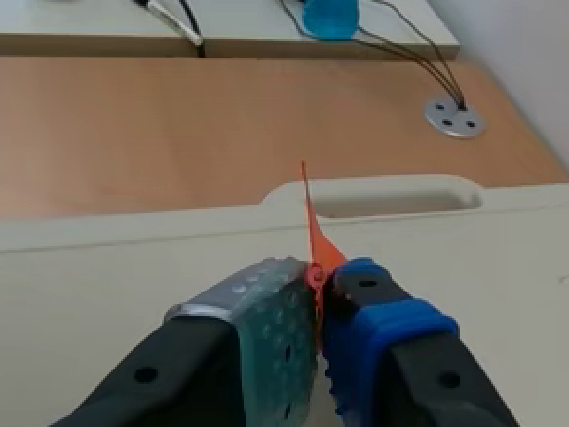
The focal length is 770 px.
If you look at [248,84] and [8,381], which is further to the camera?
[248,84]

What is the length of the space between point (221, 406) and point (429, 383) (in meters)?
0.028

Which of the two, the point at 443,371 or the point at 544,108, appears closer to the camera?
the point at 443,371

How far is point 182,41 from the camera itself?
88.7cm

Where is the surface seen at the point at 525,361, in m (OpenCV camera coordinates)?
(0.112, 0.069, 0.343)

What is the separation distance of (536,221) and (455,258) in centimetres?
6.8

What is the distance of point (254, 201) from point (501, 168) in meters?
0.294

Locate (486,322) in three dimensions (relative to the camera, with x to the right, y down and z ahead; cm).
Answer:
(9.7, 5.2, 35.7)

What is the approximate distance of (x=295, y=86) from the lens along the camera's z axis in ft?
2.917

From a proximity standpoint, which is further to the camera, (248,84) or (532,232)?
(248,84)

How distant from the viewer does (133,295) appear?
0.332m

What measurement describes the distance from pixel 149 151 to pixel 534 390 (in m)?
0.518

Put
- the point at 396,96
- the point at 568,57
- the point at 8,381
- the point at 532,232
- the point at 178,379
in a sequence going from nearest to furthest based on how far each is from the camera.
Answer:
the point at 178,379
the point at 8,381
the point at 532,232
the point at 568,57
the point at 396,96

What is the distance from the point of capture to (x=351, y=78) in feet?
3.019

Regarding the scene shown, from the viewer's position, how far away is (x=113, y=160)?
2.458 ft

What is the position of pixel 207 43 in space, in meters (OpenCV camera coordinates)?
(-0.083, -0.189, 0.894)

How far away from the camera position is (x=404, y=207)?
16.97 inches

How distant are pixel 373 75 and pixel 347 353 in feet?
2.789

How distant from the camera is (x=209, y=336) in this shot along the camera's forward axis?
0.328 ft

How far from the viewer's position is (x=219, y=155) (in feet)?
2.556

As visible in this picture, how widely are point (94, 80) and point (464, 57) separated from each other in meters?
0.484

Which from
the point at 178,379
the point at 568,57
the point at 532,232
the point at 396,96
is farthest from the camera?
the point at 396,96

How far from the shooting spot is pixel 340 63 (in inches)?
37.02
